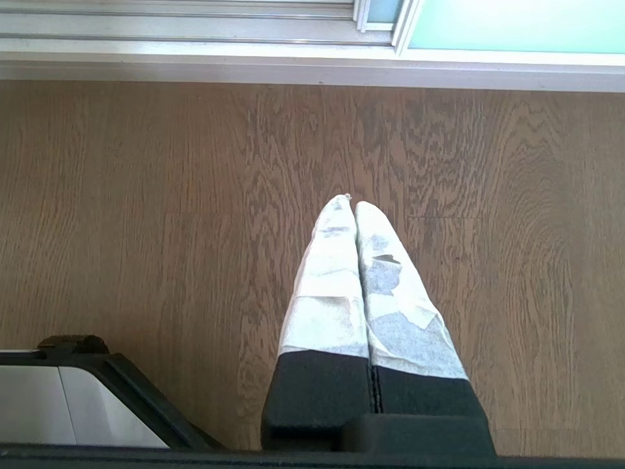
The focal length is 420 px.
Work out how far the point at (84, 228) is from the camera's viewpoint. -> 65.7 centimetres
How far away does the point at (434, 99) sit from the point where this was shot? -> 68.3 centimetres
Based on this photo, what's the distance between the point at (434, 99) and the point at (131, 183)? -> 50.5 centimetres
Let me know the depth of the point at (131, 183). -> 66.7 centimetres
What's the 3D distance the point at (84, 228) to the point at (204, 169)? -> 20.6 centimetres
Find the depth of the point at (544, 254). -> 64.9 centimetres
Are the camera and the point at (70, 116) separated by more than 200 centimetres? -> no
